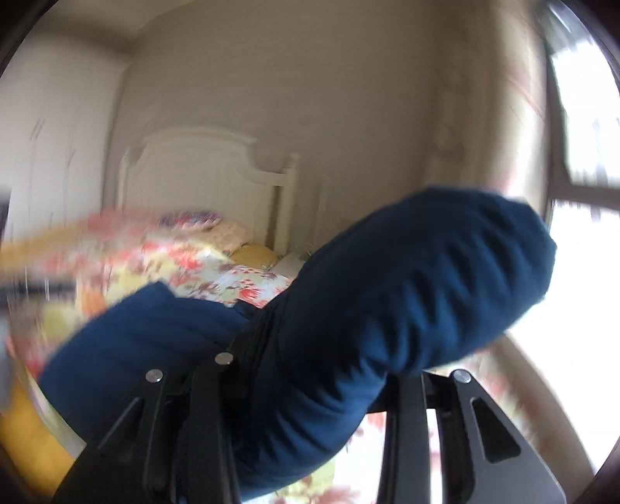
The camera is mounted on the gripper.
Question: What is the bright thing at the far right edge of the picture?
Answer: A window

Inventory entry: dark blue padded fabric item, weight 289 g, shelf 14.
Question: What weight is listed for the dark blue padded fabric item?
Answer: 289 g

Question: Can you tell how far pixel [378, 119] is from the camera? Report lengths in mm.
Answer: Maybe 1077 mm.

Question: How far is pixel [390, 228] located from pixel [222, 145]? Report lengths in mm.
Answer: The distance is about 1473 mm.

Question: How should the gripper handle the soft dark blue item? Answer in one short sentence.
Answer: Grip the fabric firmly but gently so it doesn't slip or tear.

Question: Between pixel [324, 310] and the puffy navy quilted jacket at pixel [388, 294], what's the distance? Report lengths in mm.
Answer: They're about 18 mm apart.

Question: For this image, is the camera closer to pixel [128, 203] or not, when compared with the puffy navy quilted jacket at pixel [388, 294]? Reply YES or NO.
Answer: NO

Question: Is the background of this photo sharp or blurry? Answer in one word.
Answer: Blurry

